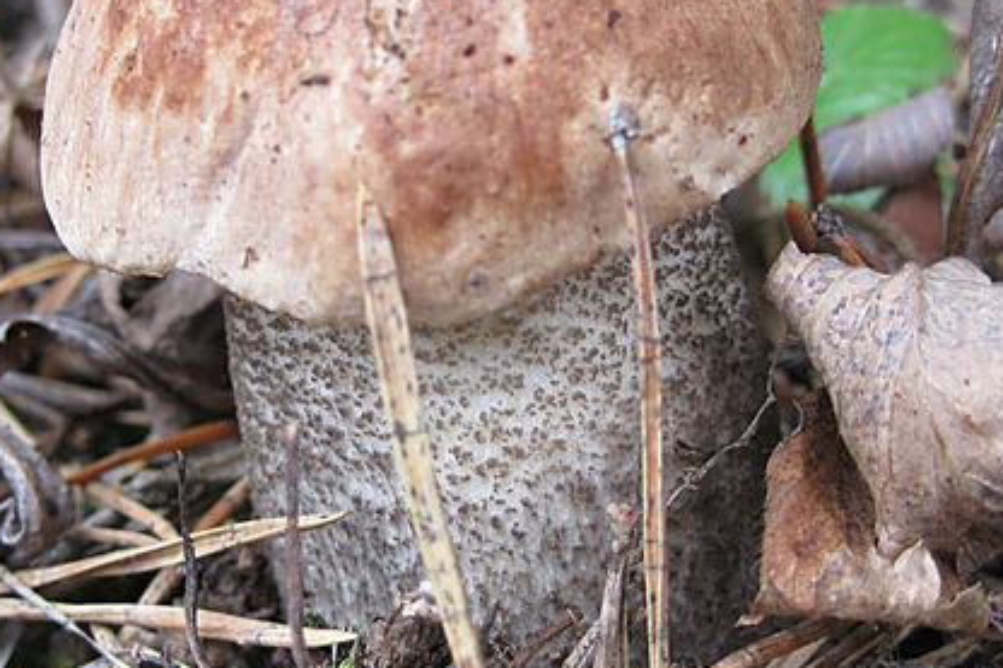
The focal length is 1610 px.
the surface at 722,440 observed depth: 0.122 m
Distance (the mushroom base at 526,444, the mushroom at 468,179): 0.025 m
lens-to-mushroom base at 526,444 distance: 0.115 m
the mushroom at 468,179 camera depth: 0.097 m
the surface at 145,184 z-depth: 0.104 m
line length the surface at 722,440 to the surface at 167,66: 0.050 m
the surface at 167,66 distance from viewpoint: 0.103 m
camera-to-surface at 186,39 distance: 0.103 m
